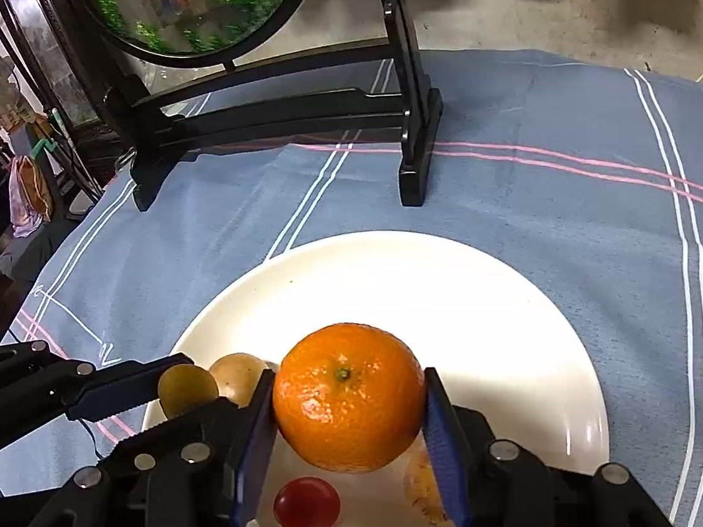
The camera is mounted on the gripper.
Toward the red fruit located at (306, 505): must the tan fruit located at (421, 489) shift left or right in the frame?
left
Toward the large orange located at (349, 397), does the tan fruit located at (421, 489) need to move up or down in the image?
up
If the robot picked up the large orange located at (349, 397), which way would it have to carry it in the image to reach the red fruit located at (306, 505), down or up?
down
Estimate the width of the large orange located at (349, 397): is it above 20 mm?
yes
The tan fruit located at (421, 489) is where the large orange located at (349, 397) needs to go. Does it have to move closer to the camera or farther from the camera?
farther
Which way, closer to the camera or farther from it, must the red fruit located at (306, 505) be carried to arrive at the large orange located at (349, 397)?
closer
